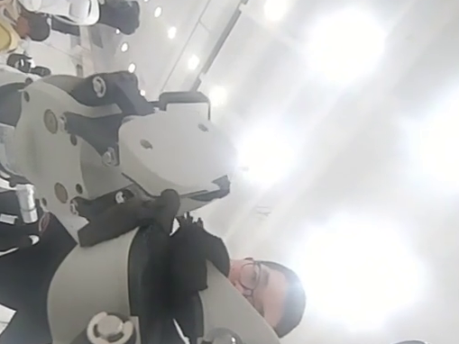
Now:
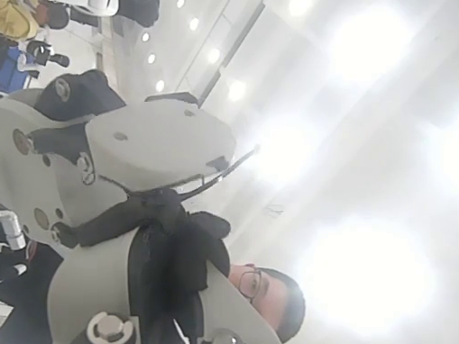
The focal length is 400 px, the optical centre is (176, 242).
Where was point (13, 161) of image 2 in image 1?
[41, 138]
